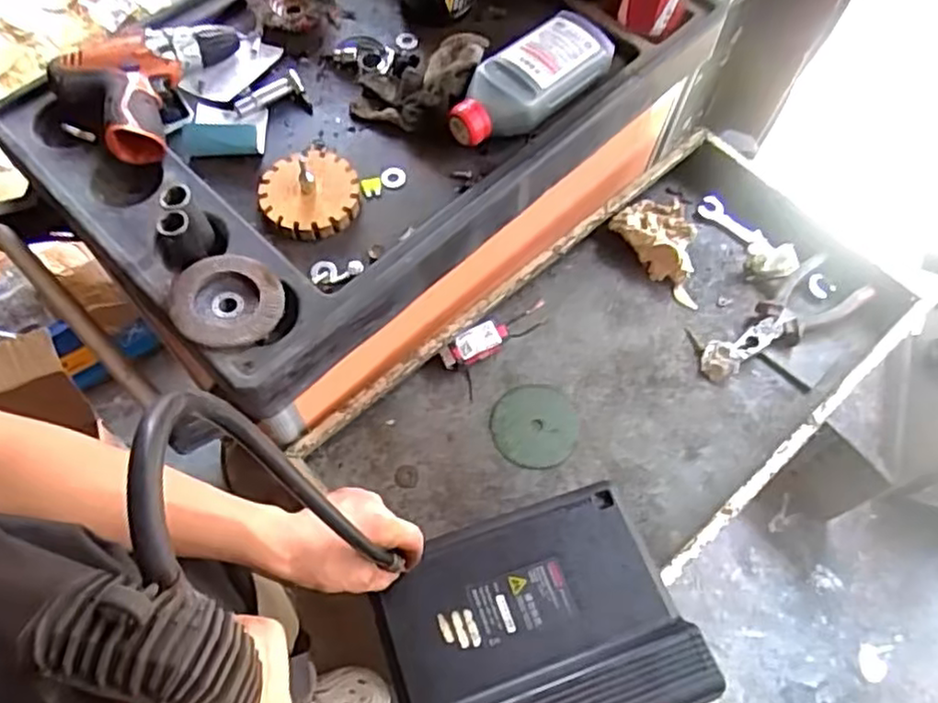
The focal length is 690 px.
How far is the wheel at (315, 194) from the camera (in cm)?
63.4
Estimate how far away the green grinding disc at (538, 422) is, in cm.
75.2
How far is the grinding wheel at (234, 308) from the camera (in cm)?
57.5
